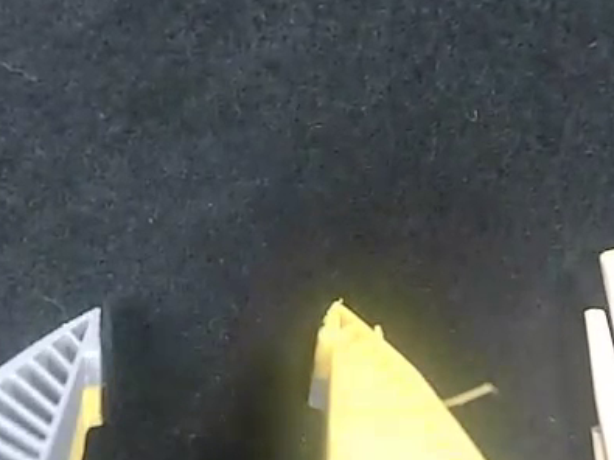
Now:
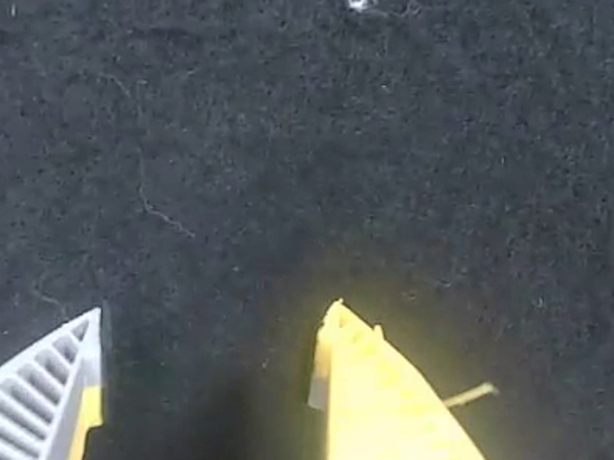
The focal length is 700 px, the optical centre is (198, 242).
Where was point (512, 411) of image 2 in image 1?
[453, 242]
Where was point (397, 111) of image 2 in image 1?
out of view
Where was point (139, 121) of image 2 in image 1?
out of view
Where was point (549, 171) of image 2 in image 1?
out of view
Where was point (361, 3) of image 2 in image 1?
out of view
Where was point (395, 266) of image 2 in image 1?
[297, 94]
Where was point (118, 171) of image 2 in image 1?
out of view
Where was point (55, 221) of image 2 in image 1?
out of view
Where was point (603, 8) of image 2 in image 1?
out of view
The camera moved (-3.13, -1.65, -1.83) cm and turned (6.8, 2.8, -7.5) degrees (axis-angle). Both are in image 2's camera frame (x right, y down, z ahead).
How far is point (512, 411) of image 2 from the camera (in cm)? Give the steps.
In image 1: (453, 242)
Lens distortion: small
Without the rotation = (453, 242) rotated by (-6.8, -2.8, 7.5) degrees = (410, 356)
Disparity in x = 410 - 512 = -102 px
Pixels from centre = 410 - 198 = 212 px
Depth = (focal length * move right - pixels from centre * move ahead) / disparity = (700 * (-3.13) - 212 * (-1.83)) / (-102) = (-2191 - (-387.96)) / (-102) = -1803.04 / (-102) = 17.7 cm
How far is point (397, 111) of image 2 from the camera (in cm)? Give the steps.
In image 1: out of view, so can't triangulate
Estimated depth: about 16.8 cm
